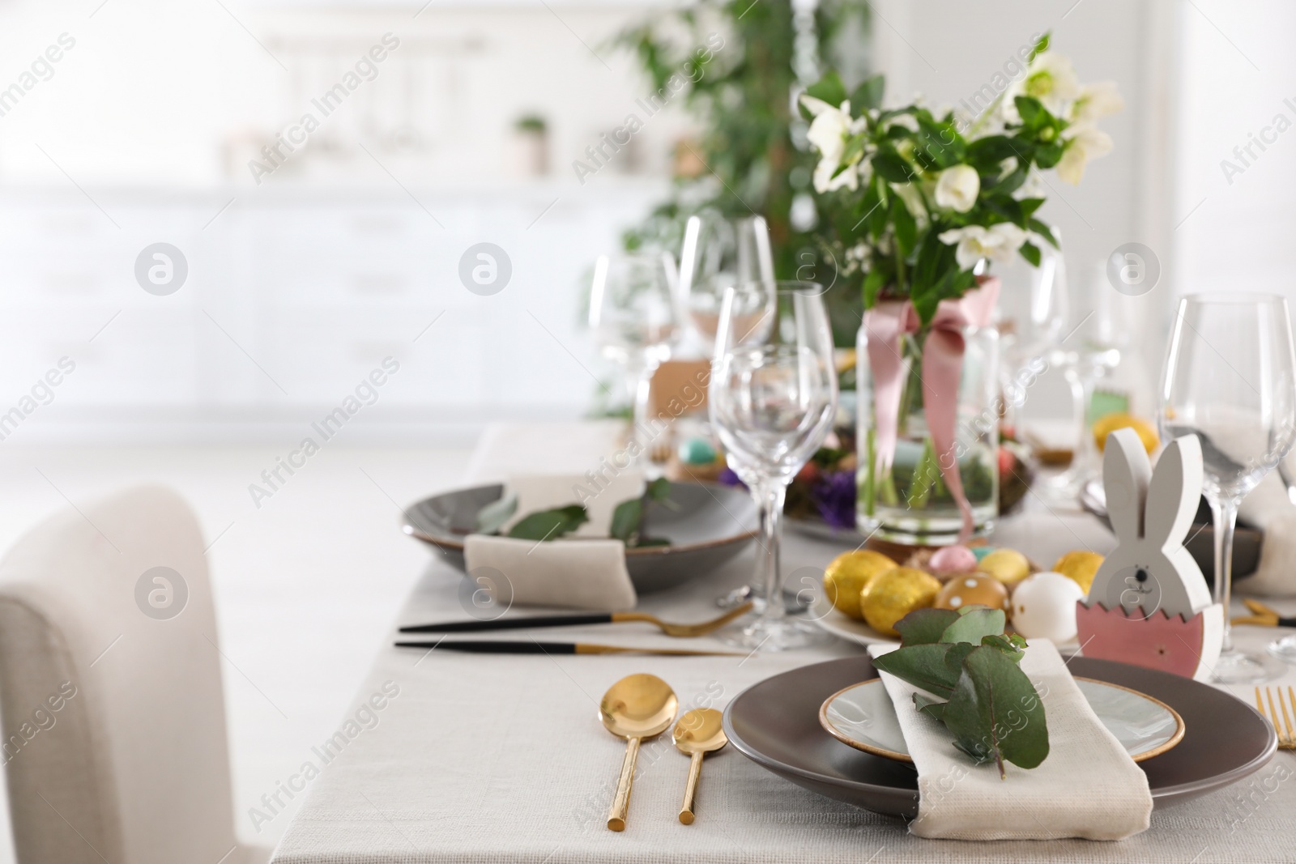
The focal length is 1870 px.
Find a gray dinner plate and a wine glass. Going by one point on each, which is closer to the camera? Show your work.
Gray dinner plate: at (896, 785), depth: about 85.8 cm
Wine glass: at (771, 420), depth: about 107.2 cm
Comparison: 85.8 < 107.2
Answer: gray dinner plate
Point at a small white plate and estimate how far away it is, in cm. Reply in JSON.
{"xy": [1107, 701], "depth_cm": 91.4}
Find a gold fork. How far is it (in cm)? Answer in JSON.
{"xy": [582, 622], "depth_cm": 112.5}
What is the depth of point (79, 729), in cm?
105.1
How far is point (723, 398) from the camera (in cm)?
107.5
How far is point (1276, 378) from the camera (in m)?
0.996
